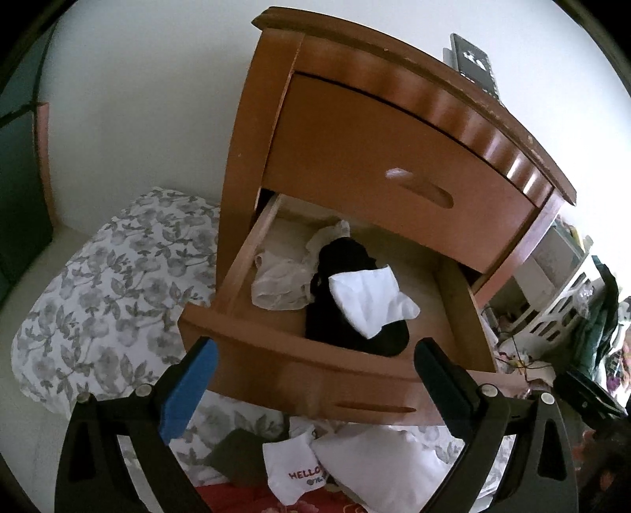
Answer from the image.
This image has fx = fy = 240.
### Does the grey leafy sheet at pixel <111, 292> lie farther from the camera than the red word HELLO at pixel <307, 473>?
yep

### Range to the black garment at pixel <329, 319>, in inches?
about 10.2 inches

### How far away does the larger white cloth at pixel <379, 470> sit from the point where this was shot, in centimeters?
about 19.3 centimeters

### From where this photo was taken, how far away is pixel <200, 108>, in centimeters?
about 51.3 centimeters

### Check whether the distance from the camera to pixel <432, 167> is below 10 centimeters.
nope

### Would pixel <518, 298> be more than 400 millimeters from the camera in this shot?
yep

